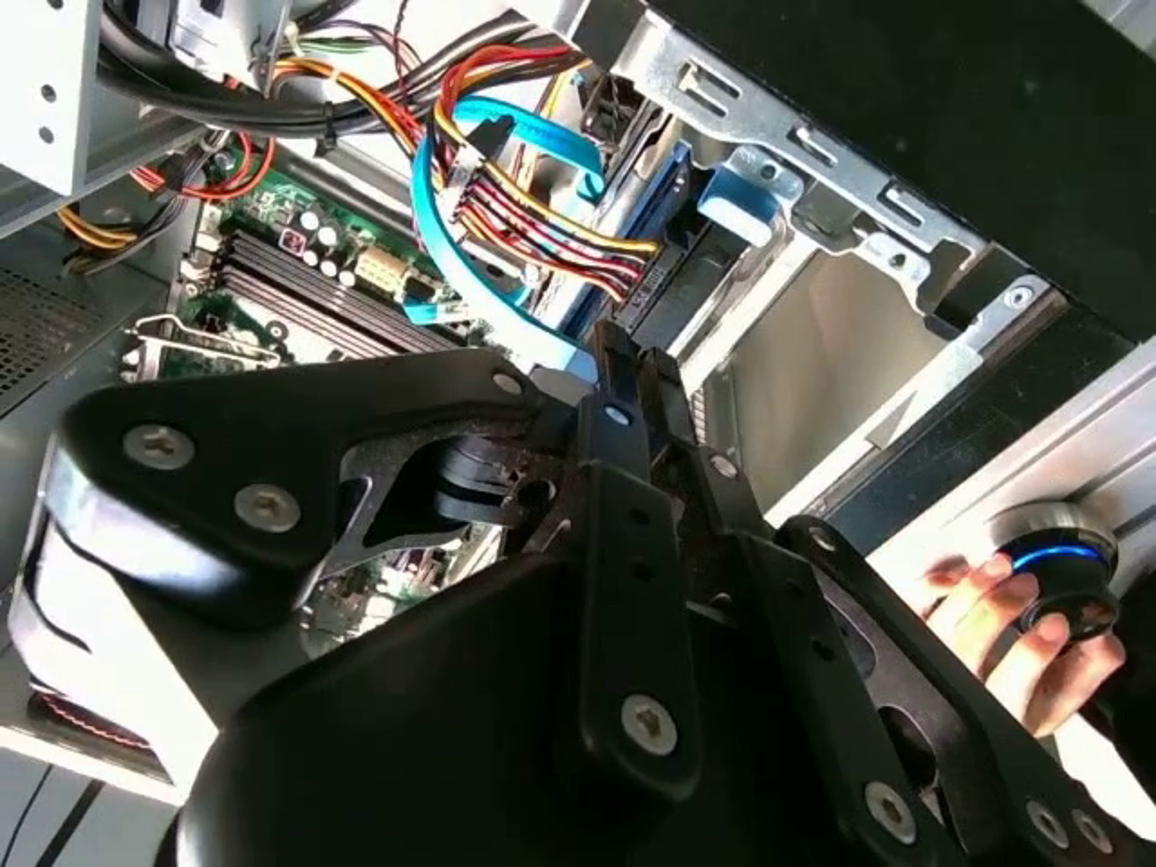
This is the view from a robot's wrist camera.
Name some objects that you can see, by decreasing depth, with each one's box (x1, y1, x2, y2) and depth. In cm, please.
- black cable: [34, 780, 105, 867]; 115.6 cm
- green motherboard: [222, 170, 441, 282]; 32.3 cm
- blue flat cable: [403, 287, 531, 327]; 29.7 cm
- multicolored wire bundle: [58, 132, 229, 275]; 29.5 cm
- blue flat cable: [453, 96, 605, 199]; 20.0 cm
- black cable: [98, 5, 533, 139]; 19.9 cm
- blue flat cable: [412, 135, 598, 383]; 15.1 cm

